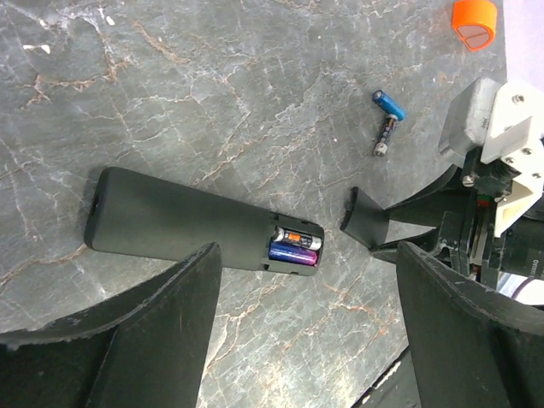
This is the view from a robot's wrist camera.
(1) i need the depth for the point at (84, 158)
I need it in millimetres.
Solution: Around 173 millimetres.
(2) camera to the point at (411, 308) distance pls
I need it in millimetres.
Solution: Around 122 millimetres.
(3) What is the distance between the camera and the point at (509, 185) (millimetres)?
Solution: Around 169 millimetres.
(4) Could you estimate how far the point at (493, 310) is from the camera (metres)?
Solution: Around 0.076 metres.
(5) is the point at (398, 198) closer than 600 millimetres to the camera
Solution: Yes.
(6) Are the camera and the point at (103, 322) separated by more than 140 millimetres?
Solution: No.
